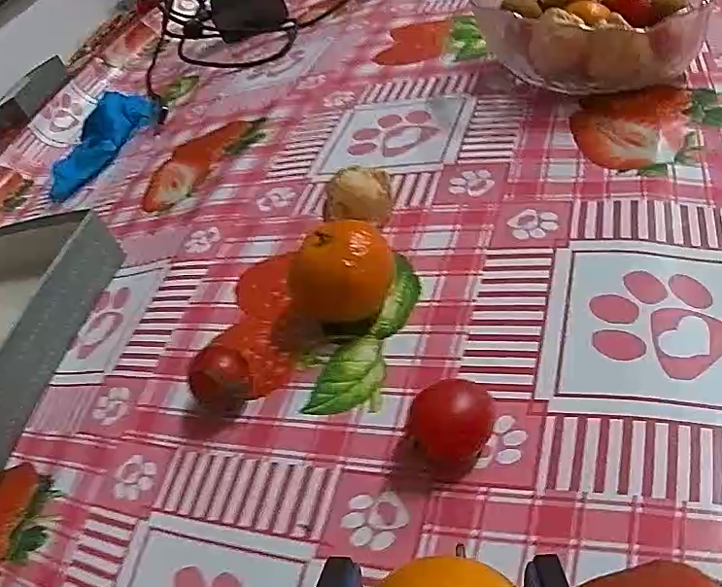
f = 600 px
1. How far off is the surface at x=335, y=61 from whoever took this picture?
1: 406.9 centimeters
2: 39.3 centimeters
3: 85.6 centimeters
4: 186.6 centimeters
2
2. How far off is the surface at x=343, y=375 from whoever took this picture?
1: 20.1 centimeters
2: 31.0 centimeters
1
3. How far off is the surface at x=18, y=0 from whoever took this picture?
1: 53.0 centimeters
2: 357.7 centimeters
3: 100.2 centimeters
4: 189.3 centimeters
4
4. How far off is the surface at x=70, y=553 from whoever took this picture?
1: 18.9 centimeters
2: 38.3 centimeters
1
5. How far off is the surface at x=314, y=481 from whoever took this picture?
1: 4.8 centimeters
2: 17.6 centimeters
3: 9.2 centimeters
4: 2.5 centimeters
2
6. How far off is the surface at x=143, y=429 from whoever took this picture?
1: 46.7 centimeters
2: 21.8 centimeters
2
